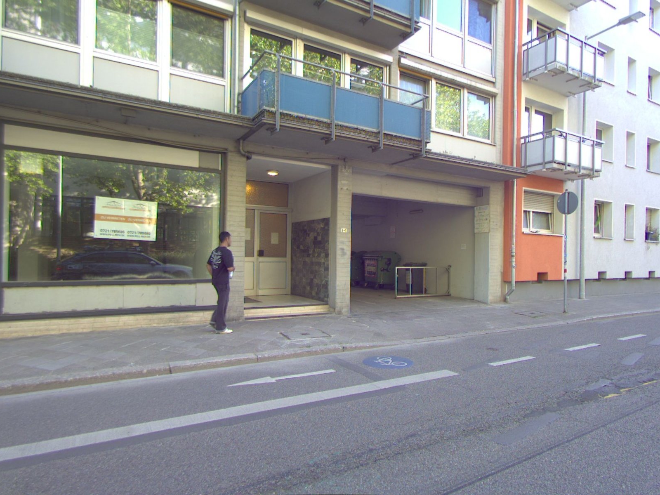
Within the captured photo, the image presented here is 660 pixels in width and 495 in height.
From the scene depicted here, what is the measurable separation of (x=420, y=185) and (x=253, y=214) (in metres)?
4.72

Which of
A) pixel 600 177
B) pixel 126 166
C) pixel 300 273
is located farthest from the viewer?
pixel 600 177

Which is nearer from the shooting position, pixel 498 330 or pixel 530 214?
pixel 498 330

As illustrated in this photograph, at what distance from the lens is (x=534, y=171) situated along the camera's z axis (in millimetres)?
12809

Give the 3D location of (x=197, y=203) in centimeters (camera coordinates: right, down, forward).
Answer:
(-312, -101, 966)

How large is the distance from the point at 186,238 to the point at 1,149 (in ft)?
16.4

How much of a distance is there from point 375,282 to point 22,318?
11.2 meters

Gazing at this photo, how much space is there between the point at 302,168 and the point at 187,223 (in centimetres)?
373

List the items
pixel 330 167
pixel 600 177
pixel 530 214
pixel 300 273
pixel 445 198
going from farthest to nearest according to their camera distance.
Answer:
pixel 600 177, pixel 530 214, pixel 445 198, pixel 300 273, pixel 330 167

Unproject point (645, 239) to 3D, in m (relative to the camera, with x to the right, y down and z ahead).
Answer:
(12.98, -0.31, 16.55)

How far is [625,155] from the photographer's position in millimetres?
16079

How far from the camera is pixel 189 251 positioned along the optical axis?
36.0ft

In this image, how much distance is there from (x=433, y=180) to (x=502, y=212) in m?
2.44

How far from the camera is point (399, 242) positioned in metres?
15.8

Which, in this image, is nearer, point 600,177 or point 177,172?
point 177,172

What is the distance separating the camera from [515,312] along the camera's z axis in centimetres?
1030

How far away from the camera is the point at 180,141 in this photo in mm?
7829

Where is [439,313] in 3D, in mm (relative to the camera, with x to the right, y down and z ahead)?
(2631, 1518, 9715)

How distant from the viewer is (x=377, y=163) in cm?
1000

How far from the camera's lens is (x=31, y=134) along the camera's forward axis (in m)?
6.70

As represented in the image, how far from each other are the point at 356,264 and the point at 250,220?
6548 millimetres

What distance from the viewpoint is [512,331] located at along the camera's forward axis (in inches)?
325
